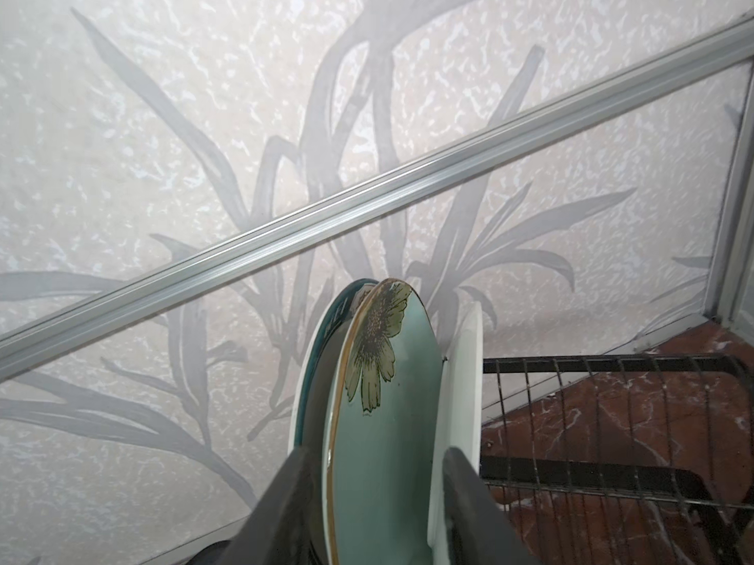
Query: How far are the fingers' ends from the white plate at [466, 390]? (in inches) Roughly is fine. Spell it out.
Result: three inches
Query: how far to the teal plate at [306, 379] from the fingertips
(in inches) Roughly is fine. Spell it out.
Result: three inches
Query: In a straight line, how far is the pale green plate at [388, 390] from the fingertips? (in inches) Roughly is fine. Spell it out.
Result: six inches
